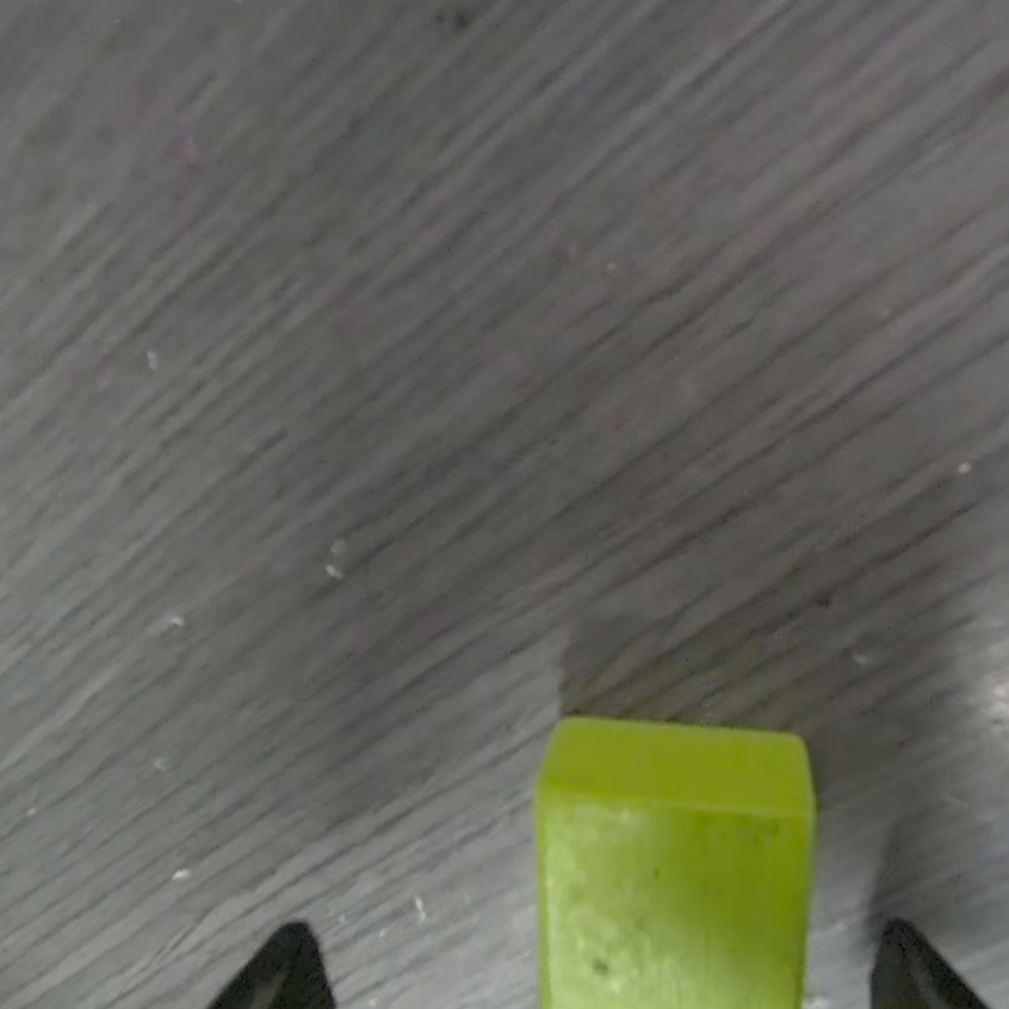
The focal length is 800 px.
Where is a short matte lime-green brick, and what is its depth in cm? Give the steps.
Location: (678, 816)
Opposite edges: (540, 965), (802, 965)
Size in pixels = 802 - 540 = 262 px
Actual size ≈ 2.7 cm
Distance from the camera = focal length · actual size / size in pixels = 800 · 2.7 / 262 = 8.2 cm
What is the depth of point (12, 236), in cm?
9.4
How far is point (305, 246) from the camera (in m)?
0.088
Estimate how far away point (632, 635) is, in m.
0.094
